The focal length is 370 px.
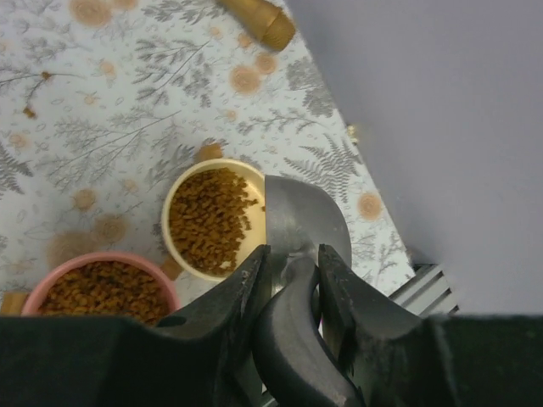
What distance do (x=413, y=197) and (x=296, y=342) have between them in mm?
474

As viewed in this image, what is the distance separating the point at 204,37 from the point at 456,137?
1.073 ft

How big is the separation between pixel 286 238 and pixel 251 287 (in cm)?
6.0

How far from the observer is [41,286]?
316 millimetres

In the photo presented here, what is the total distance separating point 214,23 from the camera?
0.47 m

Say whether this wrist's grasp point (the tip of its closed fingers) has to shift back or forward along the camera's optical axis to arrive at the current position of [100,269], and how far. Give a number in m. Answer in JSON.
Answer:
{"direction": "forward", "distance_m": 0.197}

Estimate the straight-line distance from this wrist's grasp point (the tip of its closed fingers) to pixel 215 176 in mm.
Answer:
265

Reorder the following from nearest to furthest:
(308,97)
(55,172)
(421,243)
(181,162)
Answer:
(55,172) < (181,162) < (308,97) < (421,243)

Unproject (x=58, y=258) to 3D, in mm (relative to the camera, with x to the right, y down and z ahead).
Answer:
(-208, 54, 370)

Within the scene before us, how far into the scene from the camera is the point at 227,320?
74 millimetres

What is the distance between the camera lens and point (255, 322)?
0.10 m

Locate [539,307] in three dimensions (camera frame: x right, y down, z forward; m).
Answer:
(0.327, 0.127, 0.421)

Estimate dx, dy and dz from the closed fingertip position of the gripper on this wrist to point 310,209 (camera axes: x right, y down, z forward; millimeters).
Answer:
(9, -17, 21)

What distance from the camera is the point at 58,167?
38.2cm

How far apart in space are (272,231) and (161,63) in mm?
352

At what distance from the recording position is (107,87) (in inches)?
16.15

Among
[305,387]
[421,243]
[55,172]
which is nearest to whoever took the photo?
[305,387]

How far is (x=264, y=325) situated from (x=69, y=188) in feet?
1.16

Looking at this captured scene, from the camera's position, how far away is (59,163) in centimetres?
38.3

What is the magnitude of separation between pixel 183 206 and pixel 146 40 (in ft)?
0.68

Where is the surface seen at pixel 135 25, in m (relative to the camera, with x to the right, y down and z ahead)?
(-0.155, -0.205, 0.432)

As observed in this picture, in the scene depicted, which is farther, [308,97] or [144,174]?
[308,97]

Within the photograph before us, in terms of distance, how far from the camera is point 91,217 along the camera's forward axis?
15.18 inches

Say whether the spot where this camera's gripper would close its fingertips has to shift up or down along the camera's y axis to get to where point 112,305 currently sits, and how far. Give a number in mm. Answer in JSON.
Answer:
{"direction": "down", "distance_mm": 73}

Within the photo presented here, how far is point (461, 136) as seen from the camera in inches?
16.09

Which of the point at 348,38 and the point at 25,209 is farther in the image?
the point at 348,38

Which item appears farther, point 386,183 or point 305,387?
point 386,183
